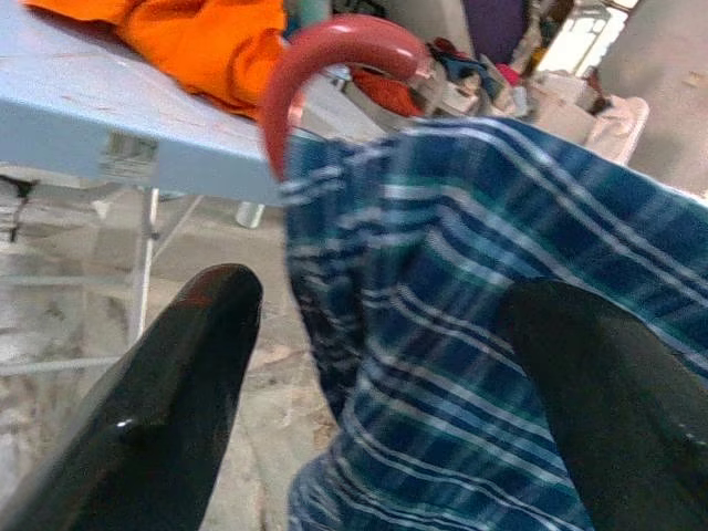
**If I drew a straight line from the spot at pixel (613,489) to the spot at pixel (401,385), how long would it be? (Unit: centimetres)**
Around 5.0 cm, point to point.

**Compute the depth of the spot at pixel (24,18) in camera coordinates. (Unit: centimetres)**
Maybe 36.4 cm.

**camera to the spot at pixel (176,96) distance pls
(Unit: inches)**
Approximately 15.2 in.

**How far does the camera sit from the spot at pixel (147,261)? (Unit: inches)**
32.6 in.

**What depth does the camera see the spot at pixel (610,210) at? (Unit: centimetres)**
9.1 cm.

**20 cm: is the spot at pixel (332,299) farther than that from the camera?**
No

